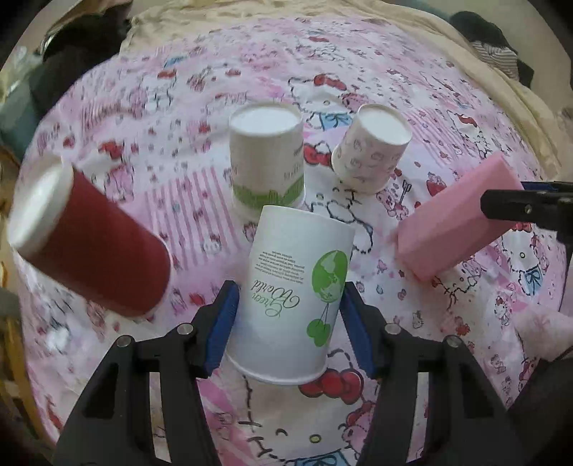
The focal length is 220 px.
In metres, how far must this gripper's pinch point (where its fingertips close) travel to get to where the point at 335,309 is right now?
0.04

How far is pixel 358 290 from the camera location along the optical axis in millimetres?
171

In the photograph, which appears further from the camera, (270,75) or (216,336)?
(270,75)

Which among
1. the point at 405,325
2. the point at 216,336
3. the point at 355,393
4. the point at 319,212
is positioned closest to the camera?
the point at 216,336

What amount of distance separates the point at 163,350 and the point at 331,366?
123 millimetres

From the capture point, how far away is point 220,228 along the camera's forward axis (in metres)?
0.18

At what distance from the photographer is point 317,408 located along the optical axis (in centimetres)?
11.9

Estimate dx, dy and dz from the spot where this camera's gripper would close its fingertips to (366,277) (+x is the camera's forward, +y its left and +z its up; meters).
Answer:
(0.046, -0.067, -0.005)

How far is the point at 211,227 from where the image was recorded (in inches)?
7.33

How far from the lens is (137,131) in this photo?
0.22 m

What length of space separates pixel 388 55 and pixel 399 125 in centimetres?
39.0

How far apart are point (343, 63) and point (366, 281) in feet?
1.21

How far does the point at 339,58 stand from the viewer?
0.31m

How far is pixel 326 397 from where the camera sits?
4.84 inches

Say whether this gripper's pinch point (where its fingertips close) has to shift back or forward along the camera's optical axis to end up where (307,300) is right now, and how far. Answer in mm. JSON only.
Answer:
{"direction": "back", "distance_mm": 46}

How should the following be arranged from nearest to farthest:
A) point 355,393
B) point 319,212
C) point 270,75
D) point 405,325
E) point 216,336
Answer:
point 216,336 < point 355,393 < point 405,325 < point 319,212 < point 270,75

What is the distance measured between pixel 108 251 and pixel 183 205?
0.344ft

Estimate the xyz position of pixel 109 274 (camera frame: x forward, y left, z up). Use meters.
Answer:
(0.099, 0.107, -0.026)

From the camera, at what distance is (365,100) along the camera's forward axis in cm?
25.5

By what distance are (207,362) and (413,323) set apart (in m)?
0.17

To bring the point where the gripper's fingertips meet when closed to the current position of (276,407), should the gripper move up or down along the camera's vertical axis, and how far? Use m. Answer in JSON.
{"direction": "down", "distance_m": 0.092}

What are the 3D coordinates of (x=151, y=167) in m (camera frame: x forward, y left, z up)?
(0.213, 0.157, 0.072)

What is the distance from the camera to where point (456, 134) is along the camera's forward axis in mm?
238

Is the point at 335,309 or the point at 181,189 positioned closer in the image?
the point at 335,309

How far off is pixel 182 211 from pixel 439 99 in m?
0.46

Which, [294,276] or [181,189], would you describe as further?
[181,189]

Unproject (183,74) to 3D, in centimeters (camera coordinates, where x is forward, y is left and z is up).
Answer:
(28.9, 18.6, 27.8)
